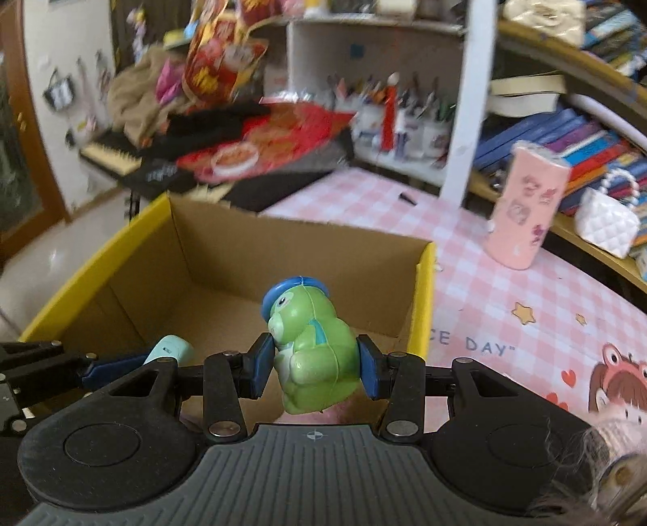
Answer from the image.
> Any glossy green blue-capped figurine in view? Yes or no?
Yes.
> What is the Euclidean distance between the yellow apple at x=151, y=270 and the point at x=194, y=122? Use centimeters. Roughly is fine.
Can't see any yellow apple.
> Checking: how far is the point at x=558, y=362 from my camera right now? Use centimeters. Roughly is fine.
24
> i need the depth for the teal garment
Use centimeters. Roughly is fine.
No teal garment in view.
